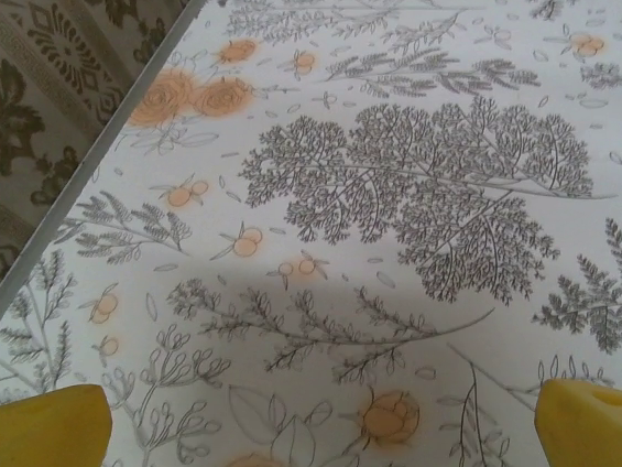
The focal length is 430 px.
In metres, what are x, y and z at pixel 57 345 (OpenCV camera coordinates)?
(-0.110, 0.048, 0.183)

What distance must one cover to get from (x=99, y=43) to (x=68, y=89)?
0.045m

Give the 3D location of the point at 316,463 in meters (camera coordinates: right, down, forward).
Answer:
(0.002, 0.078, 0.143)

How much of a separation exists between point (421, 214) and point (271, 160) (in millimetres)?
79

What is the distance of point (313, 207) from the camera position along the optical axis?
0.196m

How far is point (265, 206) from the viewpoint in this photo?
20.1cm

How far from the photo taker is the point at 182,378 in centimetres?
16.7

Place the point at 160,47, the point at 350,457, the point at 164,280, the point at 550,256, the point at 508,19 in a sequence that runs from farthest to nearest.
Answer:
1. the point at 160,47
2. the point at 508,19
3. the point at 164,280
4. the point at 550,256
5. the point at 350,457

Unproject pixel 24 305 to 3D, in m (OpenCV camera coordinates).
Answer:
(-0.133, 0.033, 0.197)

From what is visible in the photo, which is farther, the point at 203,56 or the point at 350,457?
the point at 203,56

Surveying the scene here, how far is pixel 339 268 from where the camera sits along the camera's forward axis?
0.178 metres

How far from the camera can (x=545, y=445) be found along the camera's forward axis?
0.090m

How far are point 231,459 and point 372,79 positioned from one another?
191 mm

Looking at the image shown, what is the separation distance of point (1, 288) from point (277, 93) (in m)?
0.210

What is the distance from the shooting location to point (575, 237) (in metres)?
0.167

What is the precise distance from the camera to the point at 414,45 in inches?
9.35

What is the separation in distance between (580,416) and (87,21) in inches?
13.89

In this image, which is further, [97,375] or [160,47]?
[160,47]

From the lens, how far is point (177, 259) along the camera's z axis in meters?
0.194

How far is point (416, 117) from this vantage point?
21.1 centimetres

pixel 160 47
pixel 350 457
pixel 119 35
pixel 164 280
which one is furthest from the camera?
pixel 160 47

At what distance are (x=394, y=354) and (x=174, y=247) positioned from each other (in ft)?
0.359

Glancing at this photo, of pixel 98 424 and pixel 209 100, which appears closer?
pixel 98 424
